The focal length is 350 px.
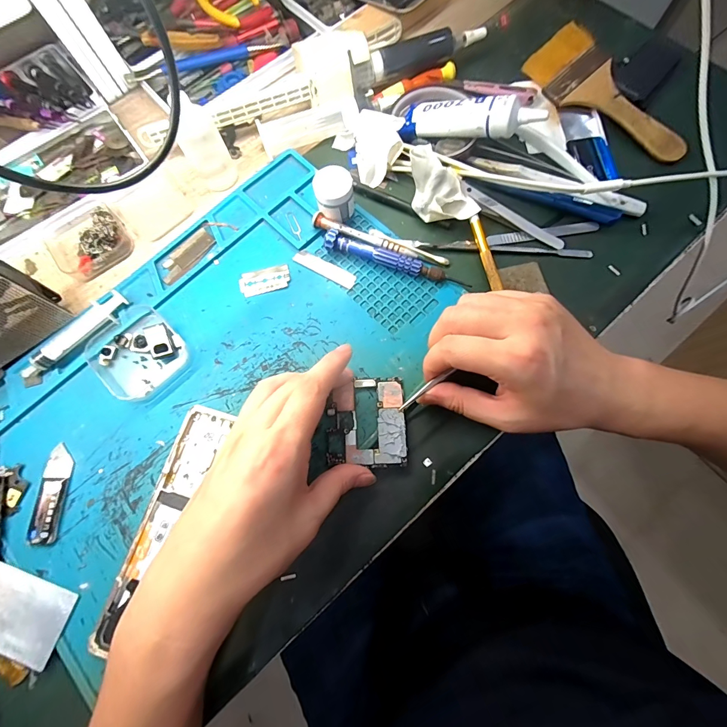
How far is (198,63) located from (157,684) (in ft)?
1.68

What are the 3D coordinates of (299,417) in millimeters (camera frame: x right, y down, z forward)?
(-36, 30, 197)

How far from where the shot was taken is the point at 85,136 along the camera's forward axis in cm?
35.8

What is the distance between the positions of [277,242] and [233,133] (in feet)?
0.46

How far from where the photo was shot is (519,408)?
0.23 m

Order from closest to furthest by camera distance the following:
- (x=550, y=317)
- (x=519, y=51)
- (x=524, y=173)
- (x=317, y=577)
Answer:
(x=550, y=317), (x=317, y=577), (x=524, y=173), (x=519, y=51)

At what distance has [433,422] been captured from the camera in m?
0.27

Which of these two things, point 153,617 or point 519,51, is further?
point 519,51

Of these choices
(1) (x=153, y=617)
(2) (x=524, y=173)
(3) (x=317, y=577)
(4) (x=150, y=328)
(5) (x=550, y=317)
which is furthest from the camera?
(2) (x=524, y=173)

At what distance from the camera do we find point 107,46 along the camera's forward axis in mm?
339

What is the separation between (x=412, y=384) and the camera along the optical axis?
10.71 inches

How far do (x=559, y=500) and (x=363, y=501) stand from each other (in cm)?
35.2

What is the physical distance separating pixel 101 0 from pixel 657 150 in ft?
1.87

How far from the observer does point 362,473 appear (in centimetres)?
24.5

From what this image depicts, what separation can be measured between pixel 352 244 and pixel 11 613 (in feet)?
1.17

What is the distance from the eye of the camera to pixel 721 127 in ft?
1.21

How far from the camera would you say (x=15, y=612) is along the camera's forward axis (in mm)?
239

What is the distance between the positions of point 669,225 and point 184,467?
1.442ft

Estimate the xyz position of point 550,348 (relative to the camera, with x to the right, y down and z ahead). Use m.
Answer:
(0.110, -0.009, 0.207)

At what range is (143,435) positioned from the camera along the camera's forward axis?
271 mm

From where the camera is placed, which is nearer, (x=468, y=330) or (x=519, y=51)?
(x=468, y=330)

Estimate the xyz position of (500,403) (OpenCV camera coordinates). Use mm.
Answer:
(90, 26, 232)

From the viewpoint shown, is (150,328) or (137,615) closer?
(137,615)
